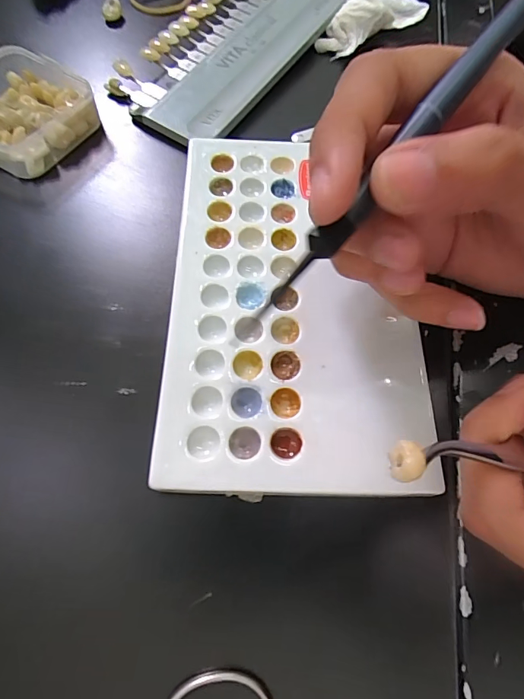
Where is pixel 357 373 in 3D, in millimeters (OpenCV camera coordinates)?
(34, 8, 151)

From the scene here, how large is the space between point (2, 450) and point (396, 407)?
2.520ft

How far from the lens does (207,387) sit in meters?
0.149

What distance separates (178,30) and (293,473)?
23.6 centimetres

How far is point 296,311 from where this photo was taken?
16.0cm

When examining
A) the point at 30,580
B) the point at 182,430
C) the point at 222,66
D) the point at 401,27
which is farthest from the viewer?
the point at 30,580

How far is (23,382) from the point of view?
2.395ft

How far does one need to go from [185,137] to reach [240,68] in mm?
53

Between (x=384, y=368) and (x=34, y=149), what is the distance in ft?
0.592

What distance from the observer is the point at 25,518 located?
28.38 inches

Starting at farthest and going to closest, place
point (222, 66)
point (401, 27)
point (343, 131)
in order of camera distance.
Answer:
point (401, 27) → point (222, 66) → point (343, 131)

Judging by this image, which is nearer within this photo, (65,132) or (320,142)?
(320,142)

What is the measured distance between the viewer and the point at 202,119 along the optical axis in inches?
8.15

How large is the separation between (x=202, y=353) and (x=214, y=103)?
136 mm

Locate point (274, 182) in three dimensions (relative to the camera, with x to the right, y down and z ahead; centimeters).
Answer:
(0.6, -7.4, 18.6)

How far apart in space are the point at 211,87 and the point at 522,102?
15.3 cm

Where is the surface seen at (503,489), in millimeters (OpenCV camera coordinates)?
(61, 35, 108)

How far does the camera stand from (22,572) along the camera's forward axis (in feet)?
2.222

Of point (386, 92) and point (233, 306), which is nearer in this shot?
point (386, 92)

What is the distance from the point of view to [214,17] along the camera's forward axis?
23.5 centimetres

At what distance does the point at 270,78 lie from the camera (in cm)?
21.5

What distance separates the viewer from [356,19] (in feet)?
0.747

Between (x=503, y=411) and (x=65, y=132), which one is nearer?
(x=503, y=411)
